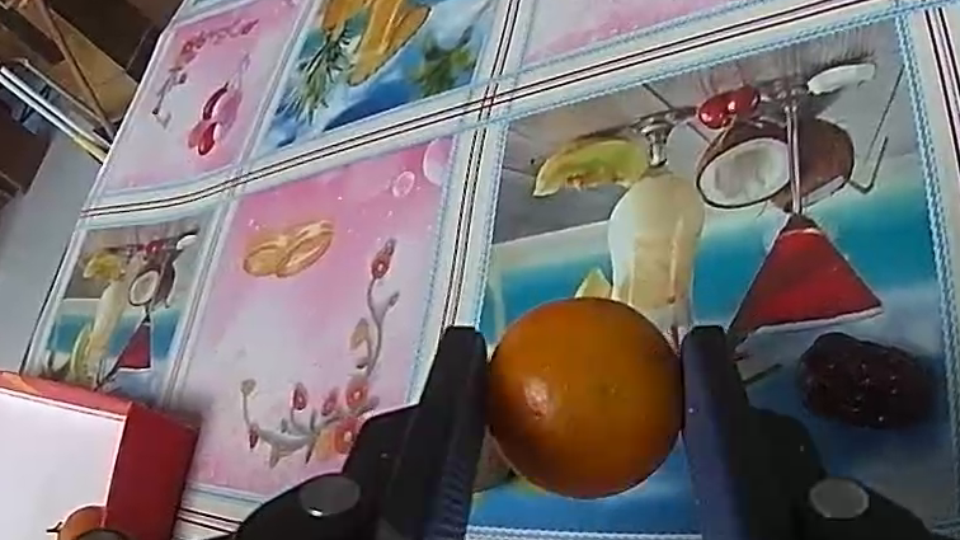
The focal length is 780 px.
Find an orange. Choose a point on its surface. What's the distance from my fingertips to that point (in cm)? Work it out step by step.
Where the fingertips would meet: pixel (584, 372), depth ≈ 12.9 cm
Orange: pixel (583, 381), depth ≈ 11.2 cm
Forward = object depth − fingertip depth = 11.2 − 12.9 = -1.7 cm
Right of the fingertips ≈ 0.0 cm
Down from the fingertips ≈ -0.3 cm
Straight-line distance = √(forward² + right² + down²) = √((-1.7)² + 0.0² + (-0.3)²) = 1.7 cm
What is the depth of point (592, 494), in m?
0.115
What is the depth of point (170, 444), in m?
0.243
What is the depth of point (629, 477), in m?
0.114
